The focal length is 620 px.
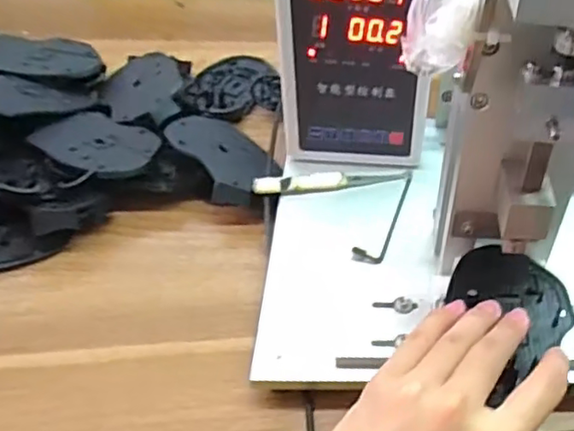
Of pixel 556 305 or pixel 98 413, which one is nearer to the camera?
pixel 556 305

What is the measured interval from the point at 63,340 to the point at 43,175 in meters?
0.128

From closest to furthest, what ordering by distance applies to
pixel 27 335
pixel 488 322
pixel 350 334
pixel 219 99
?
pixel 488 322 < pixel 350 334 < pixel 27 335 < pixel 219 99

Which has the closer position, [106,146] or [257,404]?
[257,404]

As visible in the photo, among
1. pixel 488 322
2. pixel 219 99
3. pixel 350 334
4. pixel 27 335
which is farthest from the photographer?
pixel 219 99

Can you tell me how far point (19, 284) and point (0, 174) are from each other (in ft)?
0.274

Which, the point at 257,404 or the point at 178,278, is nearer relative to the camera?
the point at 257,404

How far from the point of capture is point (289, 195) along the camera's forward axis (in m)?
0.485

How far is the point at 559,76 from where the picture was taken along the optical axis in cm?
26.0

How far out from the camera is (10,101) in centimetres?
56.4

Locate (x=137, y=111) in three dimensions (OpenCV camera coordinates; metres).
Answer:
(-0.120, -0.086, 0.582)

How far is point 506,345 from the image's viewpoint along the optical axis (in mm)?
299

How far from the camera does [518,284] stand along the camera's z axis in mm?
352

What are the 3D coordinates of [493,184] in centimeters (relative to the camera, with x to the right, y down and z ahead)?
(11.6, -1.9, 33.6)

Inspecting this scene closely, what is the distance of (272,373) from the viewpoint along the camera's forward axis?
372 millimetres

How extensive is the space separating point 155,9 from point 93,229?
14.96 inches

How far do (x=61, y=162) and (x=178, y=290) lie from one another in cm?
13.6

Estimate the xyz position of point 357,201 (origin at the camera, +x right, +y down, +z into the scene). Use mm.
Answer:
(56, -11, 480)

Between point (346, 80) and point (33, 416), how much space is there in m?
0.293

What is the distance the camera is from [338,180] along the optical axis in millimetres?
489

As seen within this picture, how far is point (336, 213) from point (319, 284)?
0.247 feet

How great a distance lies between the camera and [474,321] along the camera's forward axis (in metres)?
0.313

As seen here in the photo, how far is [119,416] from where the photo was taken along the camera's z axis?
0.391 m
